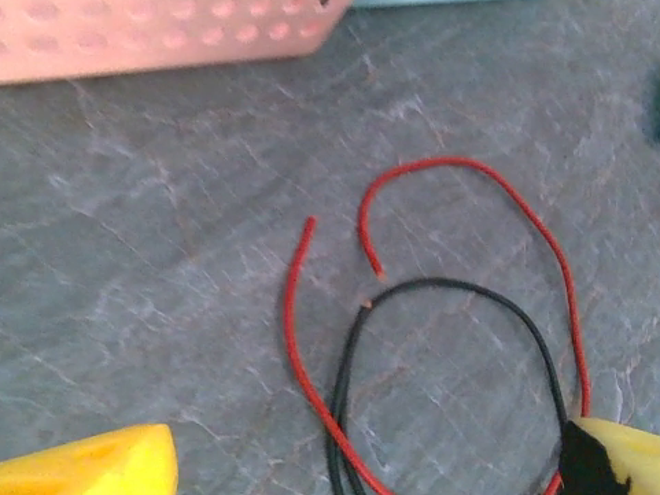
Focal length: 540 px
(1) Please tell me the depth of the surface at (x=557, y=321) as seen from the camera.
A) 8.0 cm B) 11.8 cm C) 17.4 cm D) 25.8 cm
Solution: D
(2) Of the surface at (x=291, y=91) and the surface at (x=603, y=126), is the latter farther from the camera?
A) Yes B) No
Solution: A
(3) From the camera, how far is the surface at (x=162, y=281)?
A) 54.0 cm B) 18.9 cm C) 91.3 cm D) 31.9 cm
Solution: B
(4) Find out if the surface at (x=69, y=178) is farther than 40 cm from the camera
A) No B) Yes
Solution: A
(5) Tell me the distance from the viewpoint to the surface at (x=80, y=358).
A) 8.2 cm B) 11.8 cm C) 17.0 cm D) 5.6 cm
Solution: C
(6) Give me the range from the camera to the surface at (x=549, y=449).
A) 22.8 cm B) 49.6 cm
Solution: A
